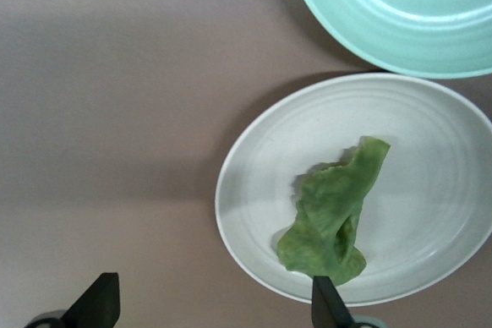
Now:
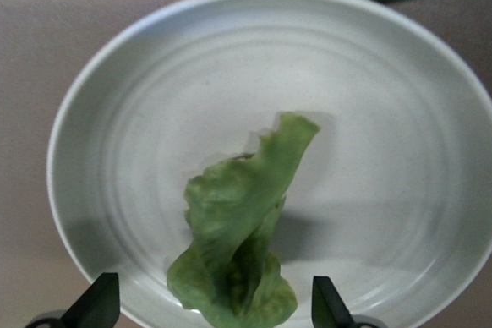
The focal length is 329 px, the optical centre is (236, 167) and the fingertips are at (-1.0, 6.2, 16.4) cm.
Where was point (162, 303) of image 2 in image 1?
[269, 268]
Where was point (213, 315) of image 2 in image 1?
[320, 267]
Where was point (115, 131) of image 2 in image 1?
[254, 150]
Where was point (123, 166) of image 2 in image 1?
[254, 172]
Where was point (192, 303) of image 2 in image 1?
[302, 262]
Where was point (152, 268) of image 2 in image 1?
[263, 243]
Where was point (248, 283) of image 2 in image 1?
[346, 243]
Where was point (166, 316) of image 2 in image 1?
[272, 276]
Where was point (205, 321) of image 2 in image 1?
[304, 277]
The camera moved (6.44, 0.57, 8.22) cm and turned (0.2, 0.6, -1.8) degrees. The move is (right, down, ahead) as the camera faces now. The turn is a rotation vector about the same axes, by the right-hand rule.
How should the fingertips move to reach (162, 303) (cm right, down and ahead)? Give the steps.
Match in image 1: (269, 268)
Lens distortion: small
Corrected for the turn = (269, 268) rotated by (-0.2, -0.6, 1.8) degrees = (262, 270)
Parallax in x = 262 - 162 = 100 px
Pixels from centre = 262 - 236 = 26 px
Depth = (focal length * move right - pixels from centre * move ahead) / parallax = (329 * 6.44 - 26 * 8.22) / 100 = (2118.76 - 213.72) / 100 = 1905.04 / 100 = 19.1 cm
Right of the camera = (x - centre x) * depth / focal length = (162 - 236) * 19.1 / 329 = -4.3 cm
Down from the camera = (y - centre y) * depth / focal length = (303 - 167) * 19.1 / 329 = 7.9 cm
From the fingertips = (right, down, depth) - fingertips = (-4.3, 7.9, 19.1) - (-1.0, 6.2, 16.4) = (-3.3, 1.7, 2.7) cm
Between the fingers? no
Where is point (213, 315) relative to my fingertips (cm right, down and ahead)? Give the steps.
Match in image 1: (320, 267)
Lens distortion: small
Corrected for the turn = (320, 267) rotated by (-0.2, -0.6, 1.8) degrees = (313, 271)
Parallax in x = 313 - 213 = 100 px
Pixels from centre = 313 - 236 = 77 px
Depth = (focal length * move right - pixels from centre * move ahead) / parallax = (329 * 6.44 - 77 * 8.22) / 100 = (2118.76 - 632.94) / 100 = 1485.82 / 100 = 14.9 cm
Right of the camera = (x - centre x) * depth / focal length = (213 - 236) * 14.9 / 329 = -1.0 cm
Down from the camera = (y - centre y) * depth / focal length = (315 - 167) * 14.9 / 329 = 6.7 cm
From the fingertips = (right, down, depth) - fingertips = (-1.0, 6.7, 14.9) - (-1.0, 6.2, 16.4) = (0.0, 0.5, -1.5) cm
Between the fingers? yes
